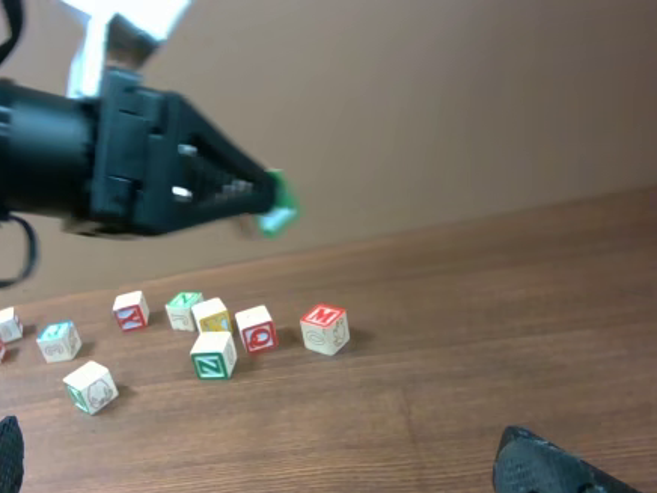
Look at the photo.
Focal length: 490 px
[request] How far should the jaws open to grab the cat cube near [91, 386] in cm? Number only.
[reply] 3.9
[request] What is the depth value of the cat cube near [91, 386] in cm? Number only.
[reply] 41.9
